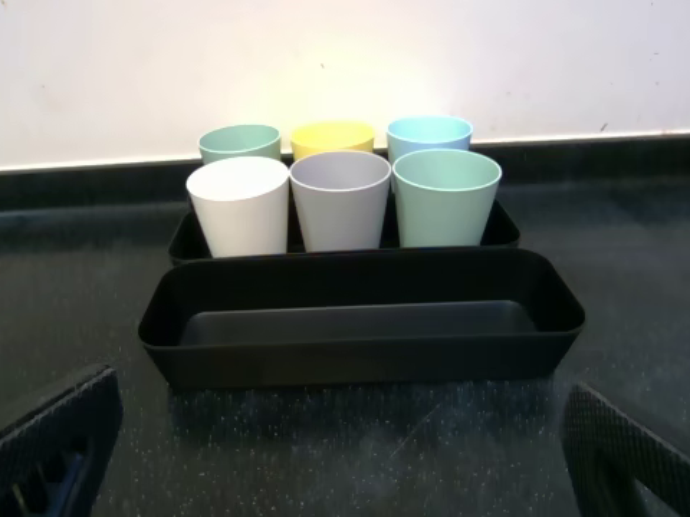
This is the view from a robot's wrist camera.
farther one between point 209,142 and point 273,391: point 209,142
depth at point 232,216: 331 mm
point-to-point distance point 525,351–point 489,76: 293 mm
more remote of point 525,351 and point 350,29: point 350,29
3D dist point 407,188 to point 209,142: 214 mm
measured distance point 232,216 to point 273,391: 127 mm
